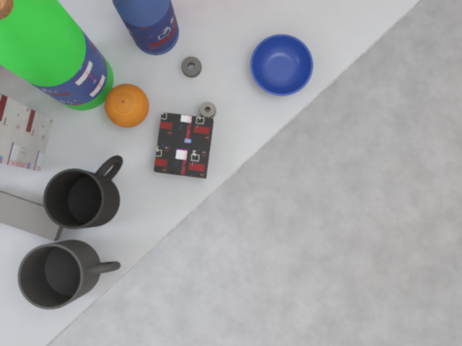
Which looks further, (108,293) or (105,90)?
(108,293)

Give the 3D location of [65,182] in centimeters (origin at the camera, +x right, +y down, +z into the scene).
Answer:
(-21.7, 1.3, 74.7)

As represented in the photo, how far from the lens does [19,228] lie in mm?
768

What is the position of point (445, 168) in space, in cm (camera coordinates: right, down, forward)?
(57.5, -1.3, 153.4)

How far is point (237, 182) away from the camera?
1.531 m

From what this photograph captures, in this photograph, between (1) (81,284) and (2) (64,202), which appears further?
(2) (64,202)

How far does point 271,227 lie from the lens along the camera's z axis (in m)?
1.523

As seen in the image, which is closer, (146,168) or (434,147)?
(146,168)

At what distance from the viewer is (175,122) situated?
77.0cm

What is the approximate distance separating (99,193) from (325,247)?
86.7 centimetres

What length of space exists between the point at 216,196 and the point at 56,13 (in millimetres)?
1000

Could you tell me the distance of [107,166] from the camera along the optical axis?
2.326 ft

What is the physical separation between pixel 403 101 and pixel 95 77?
1052 millimetres

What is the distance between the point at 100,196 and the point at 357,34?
0.426m

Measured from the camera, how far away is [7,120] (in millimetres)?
650

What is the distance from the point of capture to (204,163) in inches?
30.18

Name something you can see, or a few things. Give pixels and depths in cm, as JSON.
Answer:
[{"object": "gear", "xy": [191, 62], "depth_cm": 79.2}]

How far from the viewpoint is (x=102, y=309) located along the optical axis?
1.508 metres
